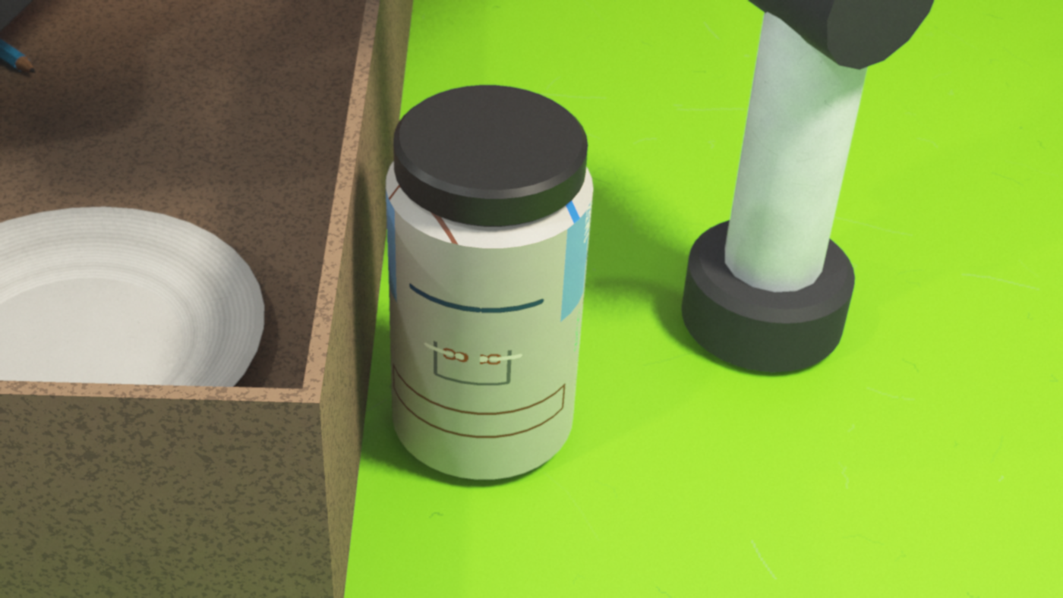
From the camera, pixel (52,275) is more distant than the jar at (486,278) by 13.8 cm.
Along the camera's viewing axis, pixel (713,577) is 53.1 cm out.
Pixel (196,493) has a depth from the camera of 44.6 cm.
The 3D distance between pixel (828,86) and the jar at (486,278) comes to 14.8 cm.
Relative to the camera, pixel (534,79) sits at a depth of 77.4 cm.
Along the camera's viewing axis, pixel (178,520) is 45.4 cm out.
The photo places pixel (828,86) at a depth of 53.4 cm.
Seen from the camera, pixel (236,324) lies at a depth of 59.7 cm.
